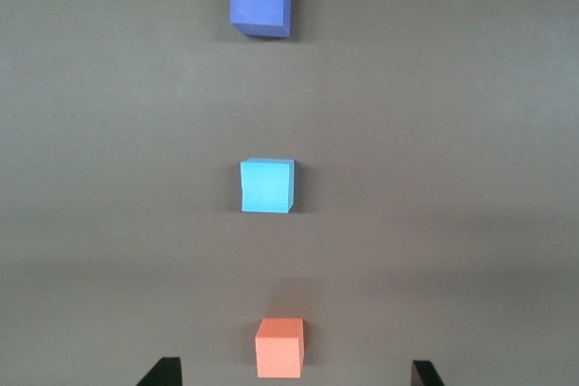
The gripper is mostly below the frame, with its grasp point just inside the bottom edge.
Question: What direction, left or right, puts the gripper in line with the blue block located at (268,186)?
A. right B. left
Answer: B

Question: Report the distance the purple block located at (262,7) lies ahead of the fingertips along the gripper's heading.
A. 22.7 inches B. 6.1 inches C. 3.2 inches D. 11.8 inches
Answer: D

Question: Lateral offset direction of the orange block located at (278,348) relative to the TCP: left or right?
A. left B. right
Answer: A

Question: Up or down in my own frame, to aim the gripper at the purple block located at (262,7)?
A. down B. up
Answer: B

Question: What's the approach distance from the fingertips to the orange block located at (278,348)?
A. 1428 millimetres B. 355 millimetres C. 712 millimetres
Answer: B

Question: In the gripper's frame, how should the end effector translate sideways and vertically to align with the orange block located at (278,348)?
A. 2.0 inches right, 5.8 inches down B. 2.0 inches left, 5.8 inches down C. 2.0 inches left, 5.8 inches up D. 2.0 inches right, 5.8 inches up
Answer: B

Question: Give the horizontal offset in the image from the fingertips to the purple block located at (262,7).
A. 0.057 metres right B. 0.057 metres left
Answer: B

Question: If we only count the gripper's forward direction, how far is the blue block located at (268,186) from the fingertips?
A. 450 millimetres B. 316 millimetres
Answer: B

